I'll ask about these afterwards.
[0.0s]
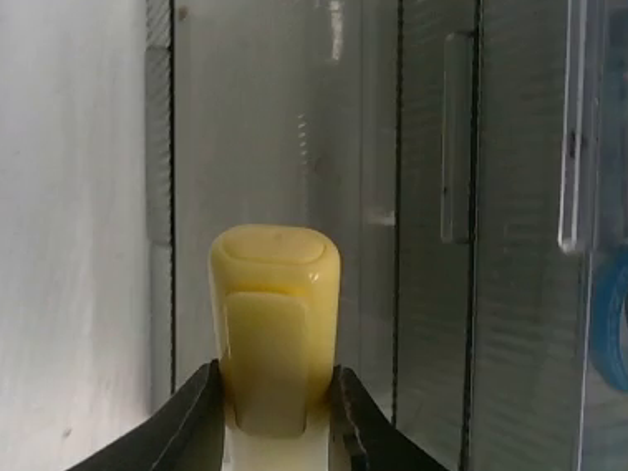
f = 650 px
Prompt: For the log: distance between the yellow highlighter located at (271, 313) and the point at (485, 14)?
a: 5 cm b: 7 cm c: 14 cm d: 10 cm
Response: c

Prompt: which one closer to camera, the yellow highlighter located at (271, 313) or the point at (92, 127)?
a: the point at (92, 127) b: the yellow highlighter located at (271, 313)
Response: b

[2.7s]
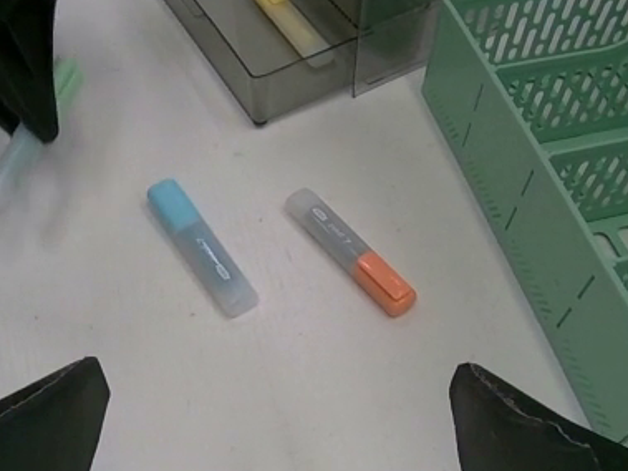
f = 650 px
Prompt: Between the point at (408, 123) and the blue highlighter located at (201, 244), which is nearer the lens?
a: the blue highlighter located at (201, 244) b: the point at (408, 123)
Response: a

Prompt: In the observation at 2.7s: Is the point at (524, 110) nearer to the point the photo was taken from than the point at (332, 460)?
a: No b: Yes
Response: a

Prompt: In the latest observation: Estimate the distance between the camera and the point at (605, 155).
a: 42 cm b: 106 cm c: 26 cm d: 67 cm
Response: a

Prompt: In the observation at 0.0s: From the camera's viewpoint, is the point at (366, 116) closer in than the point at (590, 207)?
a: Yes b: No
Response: b

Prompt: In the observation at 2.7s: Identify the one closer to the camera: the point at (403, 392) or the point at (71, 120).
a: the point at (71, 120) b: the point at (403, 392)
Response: b

